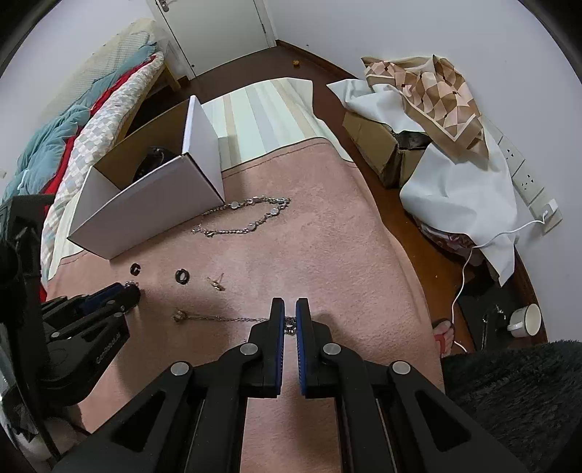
From the viewpoint of this photo, the point at (449, 264) is 53 cm away.
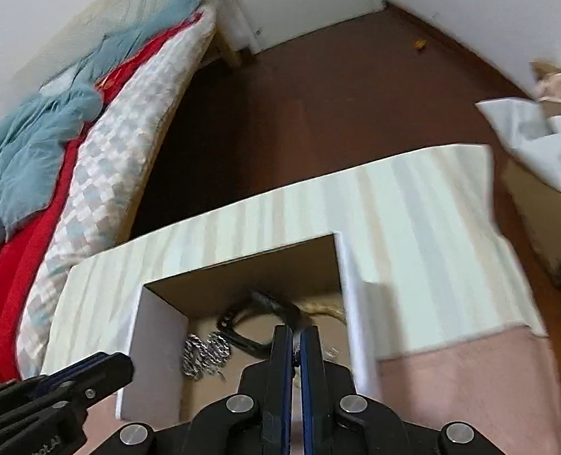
From the viewpoint of this photo, the point at (365, 145) is 107 cm away.
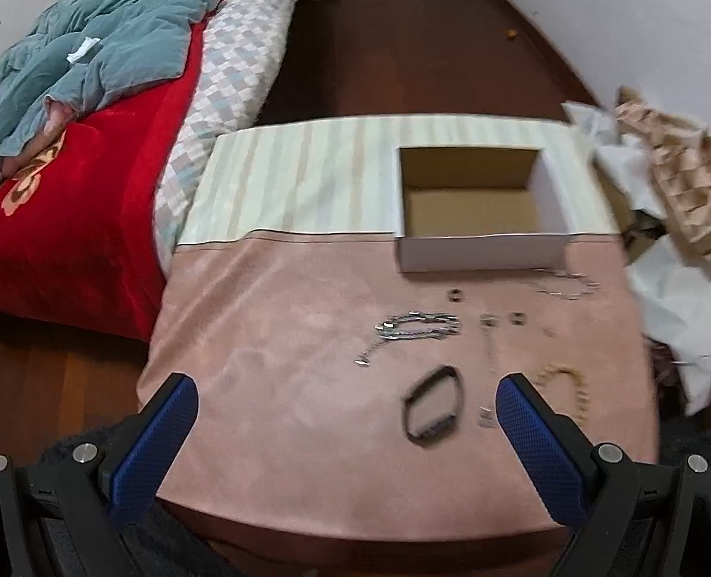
From the viewpoint of this photo, the point at (104, 65) is 51 cm away.
